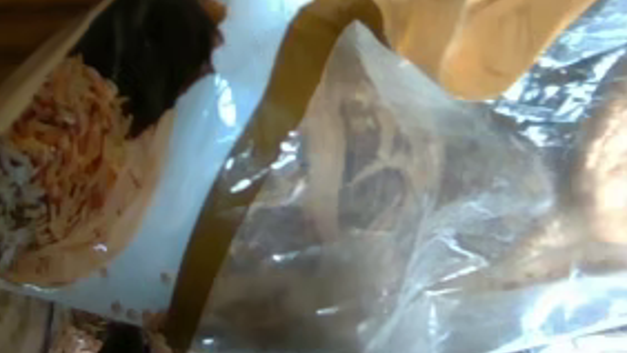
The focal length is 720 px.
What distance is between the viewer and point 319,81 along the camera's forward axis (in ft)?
0.252

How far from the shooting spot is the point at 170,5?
0.074 metres

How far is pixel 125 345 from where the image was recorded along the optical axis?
0.252ft

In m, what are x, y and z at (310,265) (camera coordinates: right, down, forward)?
(-0.001, 0.010, 0.081)

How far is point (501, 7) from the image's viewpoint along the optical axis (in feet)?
0.305

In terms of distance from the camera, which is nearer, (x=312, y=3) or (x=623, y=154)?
(x=312, y=3)

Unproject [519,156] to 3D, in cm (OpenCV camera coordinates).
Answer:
(2.7, -0.3, 10.1)

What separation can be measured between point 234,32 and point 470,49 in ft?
0.110

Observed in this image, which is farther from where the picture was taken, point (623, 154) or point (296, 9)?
point (623, 154)

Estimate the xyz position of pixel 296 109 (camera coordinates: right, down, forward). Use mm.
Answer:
(-2, -7, 76)

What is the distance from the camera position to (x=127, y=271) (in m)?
0.077

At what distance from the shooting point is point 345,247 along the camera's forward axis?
0.081 metres

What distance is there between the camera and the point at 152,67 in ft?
0.237

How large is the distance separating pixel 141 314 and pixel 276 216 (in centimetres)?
1.9

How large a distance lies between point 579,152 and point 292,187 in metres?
0.050

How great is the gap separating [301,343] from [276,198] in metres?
0.017

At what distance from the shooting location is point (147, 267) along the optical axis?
77mm

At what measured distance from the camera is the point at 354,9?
8.0 cm

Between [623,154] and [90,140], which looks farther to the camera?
[623,154]

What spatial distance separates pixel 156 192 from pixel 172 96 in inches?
0.41
